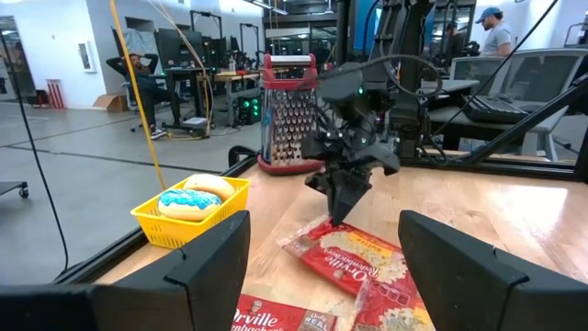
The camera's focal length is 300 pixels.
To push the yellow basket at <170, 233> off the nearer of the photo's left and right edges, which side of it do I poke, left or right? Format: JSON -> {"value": "right"}
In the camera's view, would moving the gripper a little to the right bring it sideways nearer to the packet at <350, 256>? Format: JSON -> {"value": "yes"}
